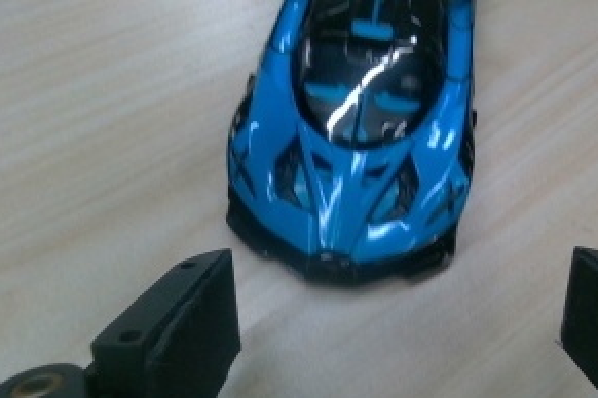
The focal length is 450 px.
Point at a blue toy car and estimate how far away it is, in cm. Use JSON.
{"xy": [350, 140], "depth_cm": 12.2}
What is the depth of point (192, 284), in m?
0.077
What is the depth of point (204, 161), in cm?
14.2
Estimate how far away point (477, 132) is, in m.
0.155
